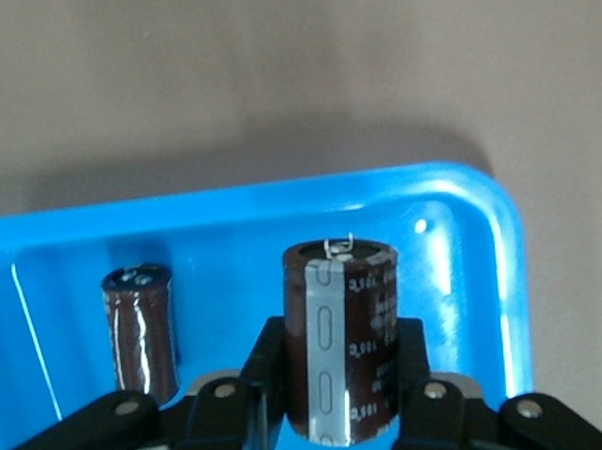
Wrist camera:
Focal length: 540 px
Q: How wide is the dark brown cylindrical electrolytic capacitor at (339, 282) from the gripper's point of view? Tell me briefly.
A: 28mm, roughly.
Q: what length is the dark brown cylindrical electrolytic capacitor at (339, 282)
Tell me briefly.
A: About 50mm, I think.
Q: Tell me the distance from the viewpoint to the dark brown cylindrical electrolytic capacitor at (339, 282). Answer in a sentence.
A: The camera is 127mm from the dark brown cylindrical electrolytic capacitor at (339, 282).
